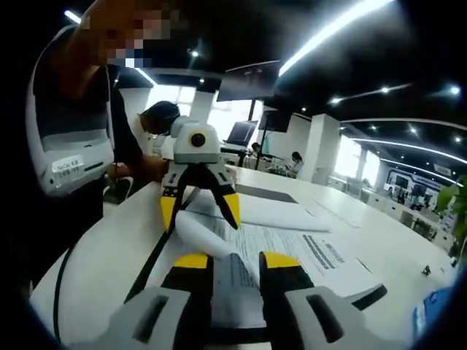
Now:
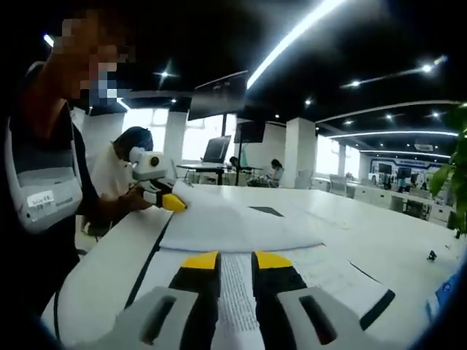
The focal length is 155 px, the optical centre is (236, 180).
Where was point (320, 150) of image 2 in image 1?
[342, 150]
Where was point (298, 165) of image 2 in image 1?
[317, 161]
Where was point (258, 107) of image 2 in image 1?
[286, 98]
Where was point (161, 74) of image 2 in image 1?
[192, 54]
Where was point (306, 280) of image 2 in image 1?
[311, 258]
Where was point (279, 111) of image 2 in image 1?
[307, 104]
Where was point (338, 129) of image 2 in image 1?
[362, 132]
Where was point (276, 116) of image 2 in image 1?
[303, 109]
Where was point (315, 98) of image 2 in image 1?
[343, 97]
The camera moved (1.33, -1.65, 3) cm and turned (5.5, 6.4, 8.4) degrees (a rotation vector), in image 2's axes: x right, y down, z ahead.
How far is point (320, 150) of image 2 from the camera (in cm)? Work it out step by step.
Match in image 1: (342, 150)
Lens distortion: too large to triangulate
Estimated depth ≈ 491.9 cm
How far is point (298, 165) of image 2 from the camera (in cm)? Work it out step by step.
Match in image 1: (317, 161)
Lens distortion: too large to triangulate
Estimated depth ≈ 427.7 cm
